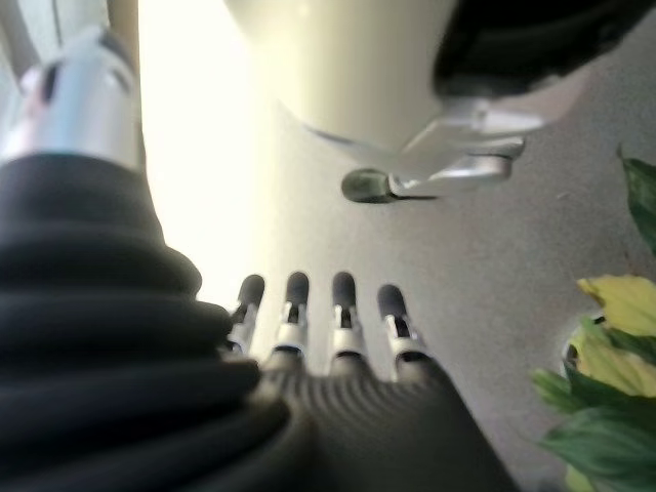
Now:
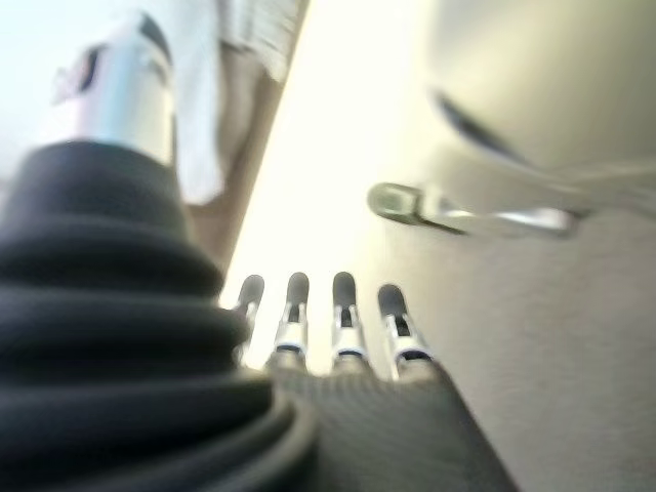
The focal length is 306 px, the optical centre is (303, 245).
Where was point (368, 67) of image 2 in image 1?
[234, 73]
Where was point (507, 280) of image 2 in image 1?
[400, 221]
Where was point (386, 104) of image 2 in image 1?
[260, 101]
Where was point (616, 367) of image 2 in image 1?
[505, 265]
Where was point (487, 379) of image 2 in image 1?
[409, 306]
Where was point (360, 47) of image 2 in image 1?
[222, 58]
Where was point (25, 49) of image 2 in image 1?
out of view
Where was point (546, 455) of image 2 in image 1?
[474, 353]
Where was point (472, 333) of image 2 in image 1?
[386, 273]
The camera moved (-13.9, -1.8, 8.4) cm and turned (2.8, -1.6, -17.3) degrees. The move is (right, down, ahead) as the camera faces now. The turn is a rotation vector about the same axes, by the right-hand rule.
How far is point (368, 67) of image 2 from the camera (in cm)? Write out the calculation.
Same point in image 1: (234, 73)
Lens distortion: small
Corrected for the turn = (234, 73) rotated by (-2.8, 1.6, 17.3) degrees = (295, 82)
Disparity in x = 295 − 368 = -73 px
Pixels from centre = 295 − 303 = -8 px
Depth = (focal length × move right − pixels from centre × move ahead) ÷ disparity = (306 × (-13.9) − (-8) × 8.4) ÷ (-73) = (-4253.4 − (-67.2)) ÷ (-73) = -4186.2 ÷ (-73) = 57.3 cm
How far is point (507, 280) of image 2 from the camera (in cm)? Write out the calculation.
Same point in image 1: (400, 221)
Lens distortion: small
Corrected for the turn = (400, 221) rotated by (-2.8, 1.6, 17.3) degrees = (410, 267)
Disparity in x = 410 − 507 = -97 px
Pixels from centre = 410 − 303 = 107 px
Depth = (focal length × move right − pixels from centre × move ahead) ÷ disparity = (306 × (-13.9) − 107 × 8.4) ÷ (-97) = (-4253.4 − 898.8) ÷ (-97) = -5152.2 ÷ (-97) = 53.1 cm
